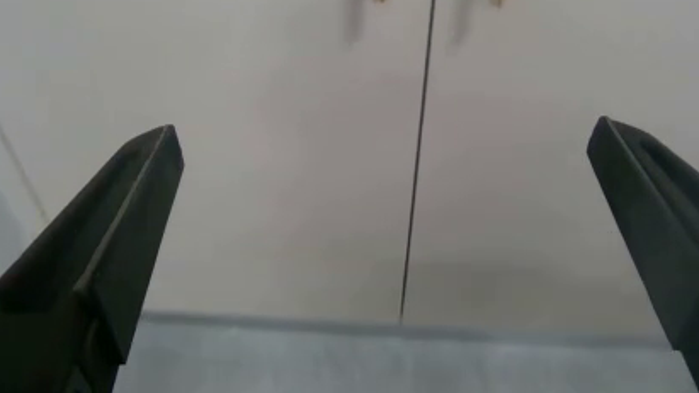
Query: Tell me if the spot at (402, 300) is nearer to the camera than 1500 mm. Write 1 for yes and 0 for no.
Result: 1
Query: Estimate how far the spot at (507, 346) lies from the spot at (162, 281) in the physical scene.
Result: 520 mm
Query: What distance is the spot at (142, 5) from the camera at?
Result: 417 mm
Query: How far does the camera sit from the spot at (422, 227)?
Result: 603 mm
